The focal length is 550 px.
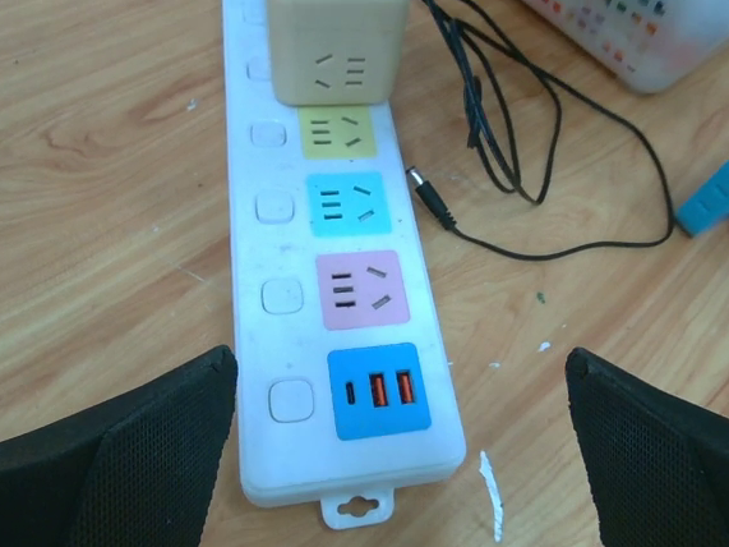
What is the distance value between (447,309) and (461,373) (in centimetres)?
3.1

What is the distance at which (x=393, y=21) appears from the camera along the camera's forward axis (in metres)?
0.230

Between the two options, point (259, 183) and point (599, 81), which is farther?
point (599, 81)

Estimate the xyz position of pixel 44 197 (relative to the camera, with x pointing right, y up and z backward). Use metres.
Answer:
(-0.147, 0.035, -0.264)

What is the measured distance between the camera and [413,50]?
341 millimetres

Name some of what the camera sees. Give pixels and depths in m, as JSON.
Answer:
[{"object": "power strip", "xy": [249, 249], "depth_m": 0.224}]

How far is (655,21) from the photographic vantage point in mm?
292

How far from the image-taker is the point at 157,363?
9.00 inches

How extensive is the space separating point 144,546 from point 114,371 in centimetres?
14.1

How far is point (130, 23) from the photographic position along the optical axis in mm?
328

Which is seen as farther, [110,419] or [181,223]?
[181,223]

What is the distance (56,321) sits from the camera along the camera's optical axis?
234 mm

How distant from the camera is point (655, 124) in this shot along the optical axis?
33.1 cm

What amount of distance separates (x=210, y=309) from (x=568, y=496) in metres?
0.168

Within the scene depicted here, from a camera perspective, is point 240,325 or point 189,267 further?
point 189,267

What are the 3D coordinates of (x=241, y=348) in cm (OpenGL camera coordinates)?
(-4.4, -2.7, -20.3)

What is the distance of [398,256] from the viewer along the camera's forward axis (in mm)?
229

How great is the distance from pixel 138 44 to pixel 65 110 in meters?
0.060
